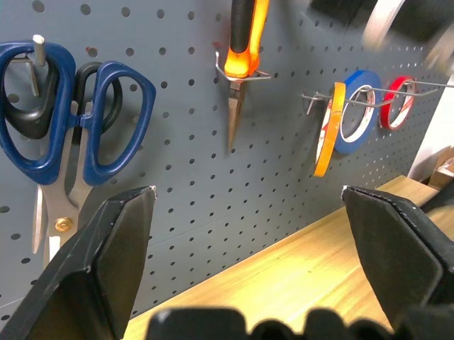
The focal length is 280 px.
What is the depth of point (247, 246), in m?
0.386
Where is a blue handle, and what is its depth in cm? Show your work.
Pixel: (96, 173)
Endpoints: (90, 185), (133, 70)
Size in pixels = sqrt((133 - 90)^2 + (185 - 70)^2) = 123 px
Real size ≈ 7.6 cm
Distance = focal length * real size / size in pixels = 280 * 7.6 / 123 = 17.3 cm
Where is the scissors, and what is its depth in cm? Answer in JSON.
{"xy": [46, 170], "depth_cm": 15.6}
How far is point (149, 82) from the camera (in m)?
0.171
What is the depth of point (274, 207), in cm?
38.4
